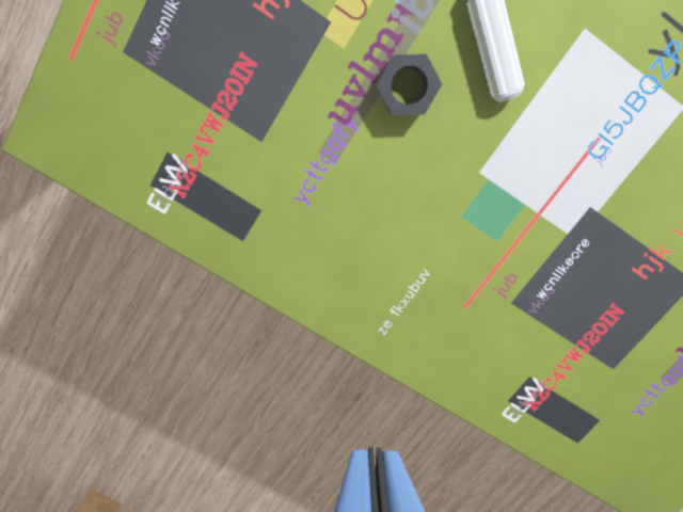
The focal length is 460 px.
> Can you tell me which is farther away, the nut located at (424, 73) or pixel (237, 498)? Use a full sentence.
From the camera's viewpoint, the farther of the nut located at (424, 73) and pixel (237, 498) is pixel (237, 498).
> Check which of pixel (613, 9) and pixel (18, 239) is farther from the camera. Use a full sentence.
As for pixel (613, 9) and pixel (18, 239), the farther away is pixel (18, 239).
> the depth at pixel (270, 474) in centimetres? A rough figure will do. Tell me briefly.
The distance between the lens and pixel (270, 474) is 126 cm.
